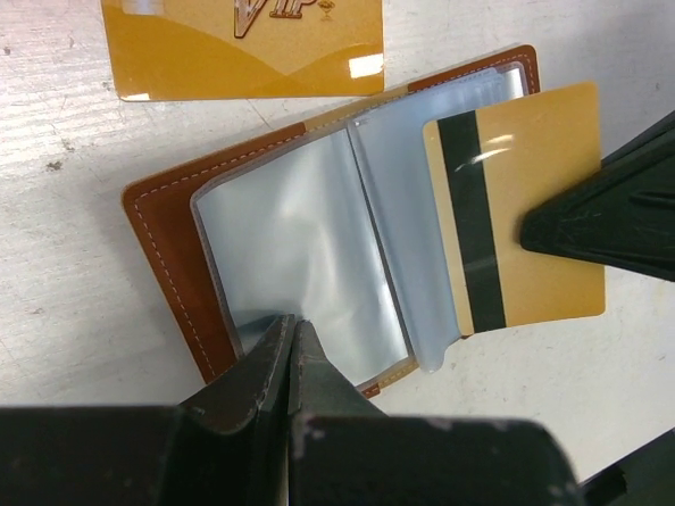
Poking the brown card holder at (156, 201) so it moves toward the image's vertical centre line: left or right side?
left
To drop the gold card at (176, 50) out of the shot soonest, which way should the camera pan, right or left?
right
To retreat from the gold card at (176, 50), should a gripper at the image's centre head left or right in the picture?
right
